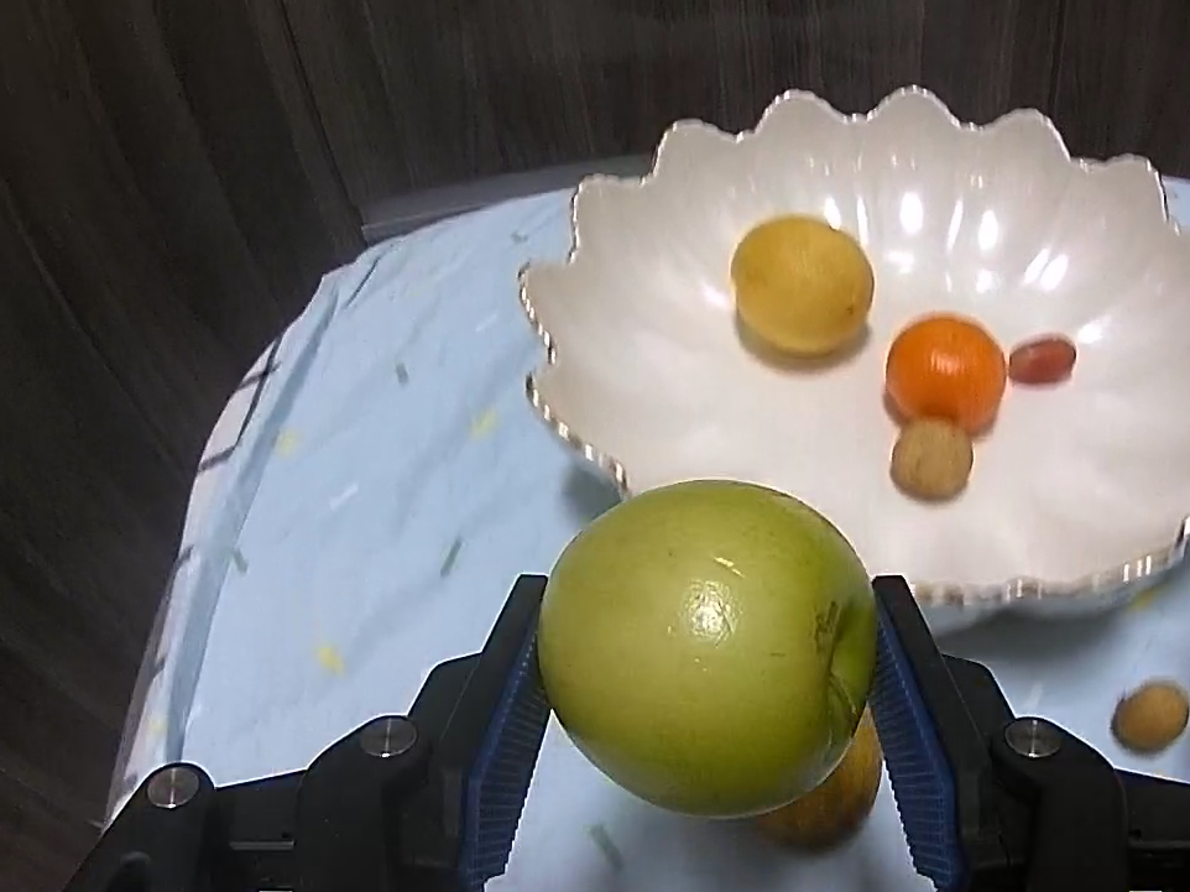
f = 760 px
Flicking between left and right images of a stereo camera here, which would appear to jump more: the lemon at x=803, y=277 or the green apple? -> the green apple
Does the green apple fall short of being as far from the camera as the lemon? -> yes
